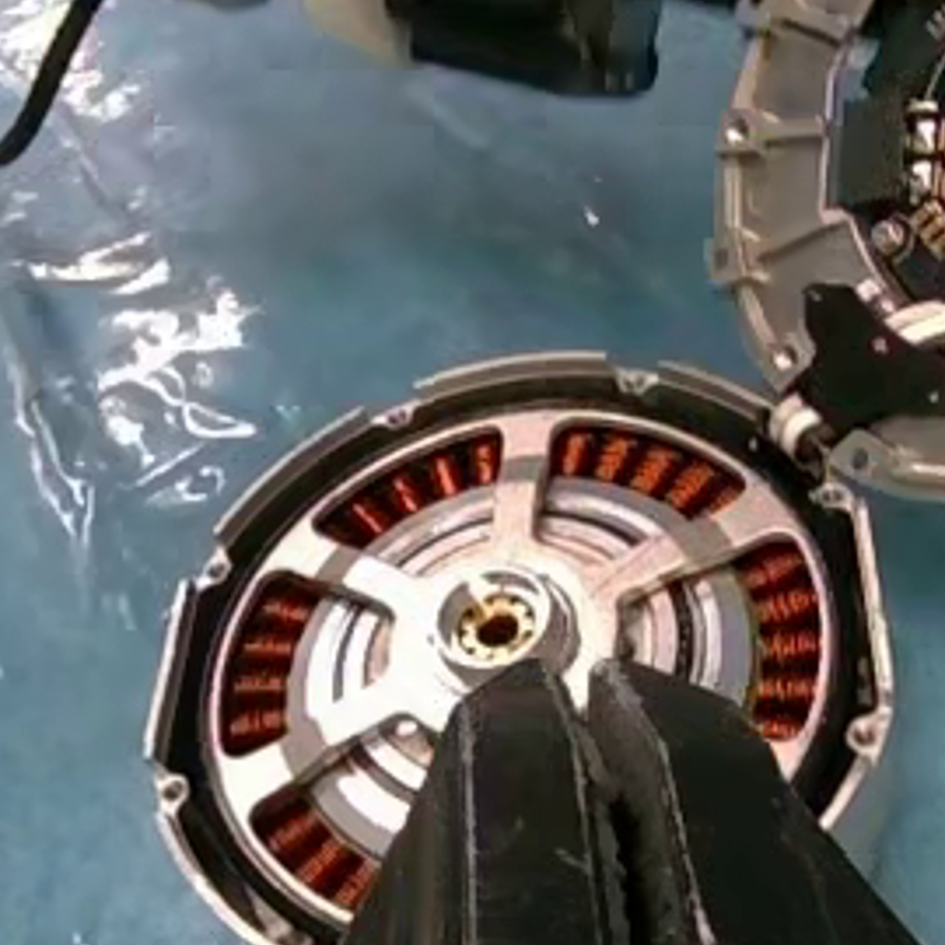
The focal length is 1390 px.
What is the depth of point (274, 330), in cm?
26.5
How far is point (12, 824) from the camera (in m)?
0.213
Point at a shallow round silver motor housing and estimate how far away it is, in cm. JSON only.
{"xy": [568, 512], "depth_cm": 18.5}
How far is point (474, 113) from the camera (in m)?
0.288
